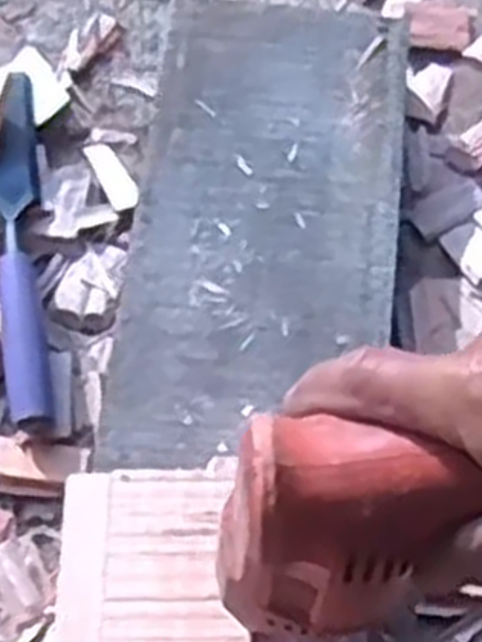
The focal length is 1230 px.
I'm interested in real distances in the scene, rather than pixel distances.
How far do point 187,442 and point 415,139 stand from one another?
265 mm

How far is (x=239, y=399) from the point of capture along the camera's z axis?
26.01 inches

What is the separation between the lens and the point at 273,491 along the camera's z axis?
0.358 metres

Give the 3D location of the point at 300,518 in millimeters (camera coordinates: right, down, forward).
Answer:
(18, 58, 363)

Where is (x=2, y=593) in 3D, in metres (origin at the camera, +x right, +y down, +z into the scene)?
(-0.131, 0.151, 0.697)

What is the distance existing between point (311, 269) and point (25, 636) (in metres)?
0.255

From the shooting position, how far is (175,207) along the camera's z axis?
0.711 metres

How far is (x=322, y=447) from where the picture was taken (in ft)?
1.209

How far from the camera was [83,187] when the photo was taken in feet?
2.540

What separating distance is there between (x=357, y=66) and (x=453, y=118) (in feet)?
0.332

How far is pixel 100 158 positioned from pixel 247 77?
11.2 centimetres

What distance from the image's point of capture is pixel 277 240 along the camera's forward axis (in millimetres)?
699

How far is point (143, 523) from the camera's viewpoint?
577 millimetres

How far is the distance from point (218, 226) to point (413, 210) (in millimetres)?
139

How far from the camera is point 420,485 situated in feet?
1.180

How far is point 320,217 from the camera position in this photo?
70.3 centimetres

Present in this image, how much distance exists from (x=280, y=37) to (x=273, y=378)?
0.727 ft

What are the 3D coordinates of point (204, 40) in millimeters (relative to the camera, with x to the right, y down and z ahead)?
(-22, -169, 751)
